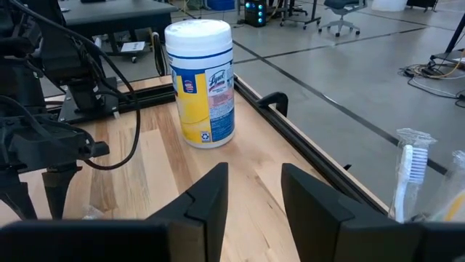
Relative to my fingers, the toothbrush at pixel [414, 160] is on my right.
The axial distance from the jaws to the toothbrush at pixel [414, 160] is 69 mm.
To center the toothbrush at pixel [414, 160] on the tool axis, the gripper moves 133 mm to the right and 30 mm down.
